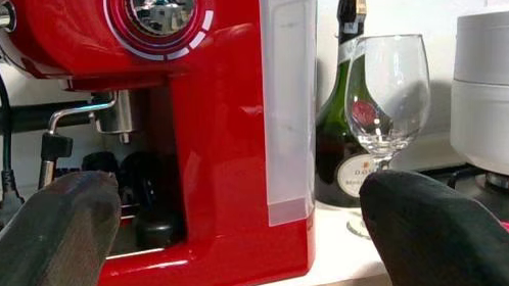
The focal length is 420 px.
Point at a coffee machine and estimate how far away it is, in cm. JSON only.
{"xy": [183, 28], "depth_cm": 27.2}
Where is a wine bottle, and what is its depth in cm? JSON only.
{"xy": [342, 164], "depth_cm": 45.3}
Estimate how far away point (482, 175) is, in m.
0.477
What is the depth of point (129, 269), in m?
0.309
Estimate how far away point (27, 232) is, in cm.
6.6
